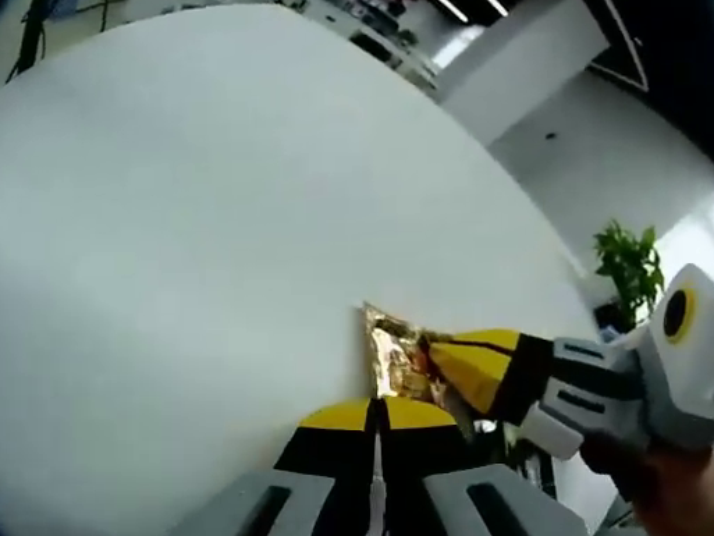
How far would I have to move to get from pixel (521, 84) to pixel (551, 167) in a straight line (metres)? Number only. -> 0.927
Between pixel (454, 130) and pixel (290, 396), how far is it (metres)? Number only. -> 0.847
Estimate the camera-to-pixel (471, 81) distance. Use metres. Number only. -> 2.077
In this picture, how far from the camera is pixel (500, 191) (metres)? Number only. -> 0.641
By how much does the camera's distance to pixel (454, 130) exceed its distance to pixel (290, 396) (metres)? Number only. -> 0.651
